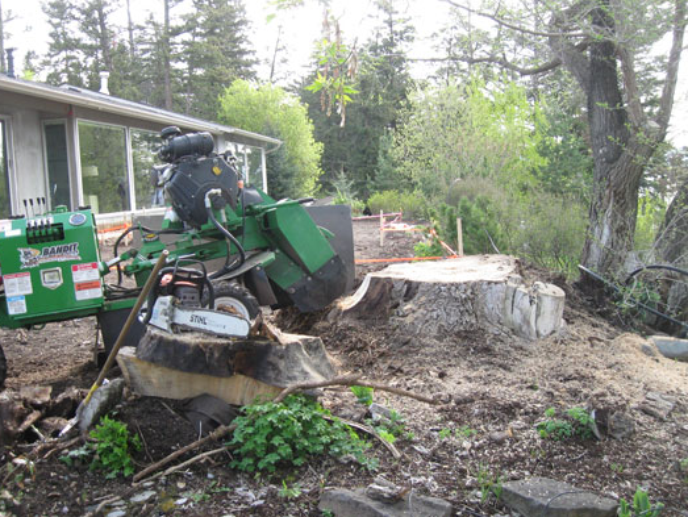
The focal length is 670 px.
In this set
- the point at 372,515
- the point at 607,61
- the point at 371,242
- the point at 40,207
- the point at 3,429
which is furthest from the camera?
the point at 371,242

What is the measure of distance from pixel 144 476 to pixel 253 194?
117 inches

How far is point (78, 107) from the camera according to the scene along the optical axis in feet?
42.8

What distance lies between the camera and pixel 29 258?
15.5 ft

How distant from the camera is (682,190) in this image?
6.97 m

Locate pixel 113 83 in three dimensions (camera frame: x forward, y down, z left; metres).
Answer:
(34.46, -9.06, 11.92)

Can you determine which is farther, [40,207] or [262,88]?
[262,88]

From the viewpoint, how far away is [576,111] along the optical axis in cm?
1665

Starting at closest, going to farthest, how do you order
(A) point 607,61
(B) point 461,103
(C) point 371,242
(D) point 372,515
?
(D) point 372,515
(A) point 607,61
(C) point 371,242
(B) point 461,103

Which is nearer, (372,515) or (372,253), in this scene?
(372,515)

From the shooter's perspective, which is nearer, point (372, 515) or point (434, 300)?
point (372, 515)

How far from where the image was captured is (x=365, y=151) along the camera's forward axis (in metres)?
43.1

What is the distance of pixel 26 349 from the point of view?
240 inches

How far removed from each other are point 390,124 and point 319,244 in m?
38.5

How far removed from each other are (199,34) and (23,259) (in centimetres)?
3701

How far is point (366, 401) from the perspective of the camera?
4018 mm

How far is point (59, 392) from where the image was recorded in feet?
15.1

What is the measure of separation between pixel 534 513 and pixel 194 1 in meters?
40.3

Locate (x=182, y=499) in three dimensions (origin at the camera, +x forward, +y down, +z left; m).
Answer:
(3.02, 1.09, 0.73)

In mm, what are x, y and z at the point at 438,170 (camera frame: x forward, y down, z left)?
(20703, -2724, -2925)

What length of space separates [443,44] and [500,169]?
39.0ft

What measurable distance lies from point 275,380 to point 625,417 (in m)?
1.95

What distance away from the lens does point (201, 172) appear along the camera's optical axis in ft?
17.5
